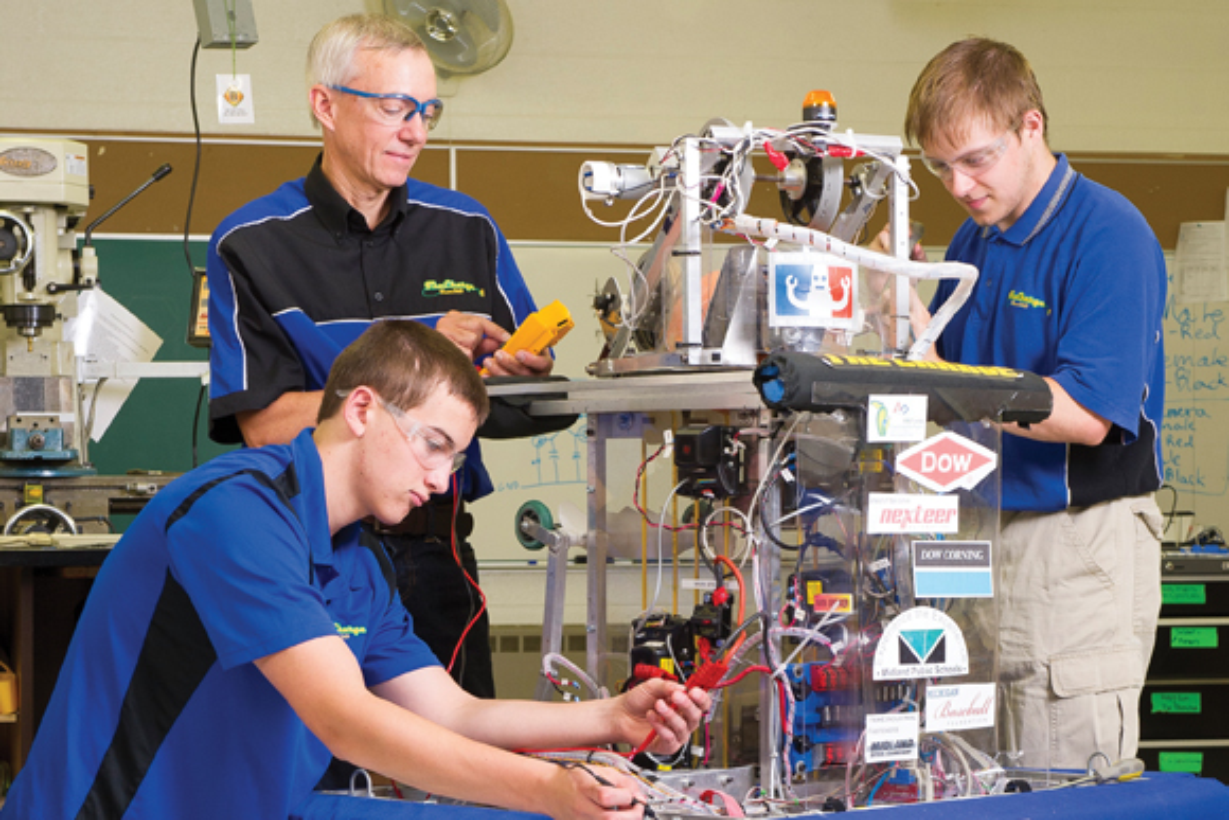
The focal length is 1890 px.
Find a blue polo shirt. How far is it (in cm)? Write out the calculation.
Location: (1071, 333)
Edges: (1058, 155), (1092, 503)
Span in the image = sqrt((1092 - 1058)**2 + (503 - 155)**2) = 350 px
Real span ~ 60.7 cm
Depth = focal length * real span / span in the image = 1890 * 60.7 / 350 = 327.8 cm
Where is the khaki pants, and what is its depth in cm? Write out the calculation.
Location: (1077, 630)
Edges: (1058, 768), (1096, 505)
Span in the image = sqrt((1096 - 1058)**2 + (768 - 505)**2) = 266 px
Real span ~ 45.8 cm
Depth = focal length * real span / span in the image = 1890 * 45.8 / 266 = 325.4 cm
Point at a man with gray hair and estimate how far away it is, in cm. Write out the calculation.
Location: (361, 282)
Edges: (329, 28), (469, 689)
Span in the image = sqrt((469 - 329)**2 + (689 - 28)**2) = 676 px
Real span ~ 137.0 cm
Depth = focal length * real span / span in the image = 1890 * 137.0 / 676 = 383.0 cm
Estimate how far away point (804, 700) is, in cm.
301.3
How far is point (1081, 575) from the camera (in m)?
3.263
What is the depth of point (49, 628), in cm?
448.0
